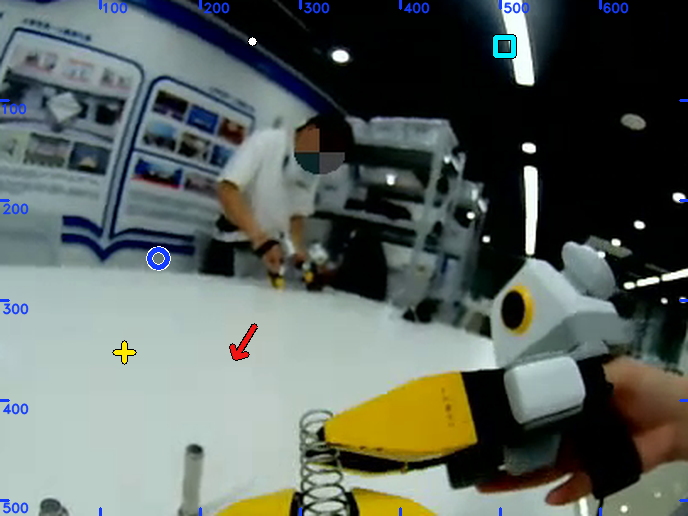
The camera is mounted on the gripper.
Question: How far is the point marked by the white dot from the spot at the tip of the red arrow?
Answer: 9.2 ft

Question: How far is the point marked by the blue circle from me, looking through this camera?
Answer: 7.4 ft

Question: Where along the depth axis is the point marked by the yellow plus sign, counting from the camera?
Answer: 1.3 ft

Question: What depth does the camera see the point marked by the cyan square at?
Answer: 7.7 ft

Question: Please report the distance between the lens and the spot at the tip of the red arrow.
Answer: 1.7 ft

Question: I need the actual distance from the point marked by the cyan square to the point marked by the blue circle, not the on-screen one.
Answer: 10.2 ft

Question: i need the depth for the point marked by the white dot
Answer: 8.1 ft

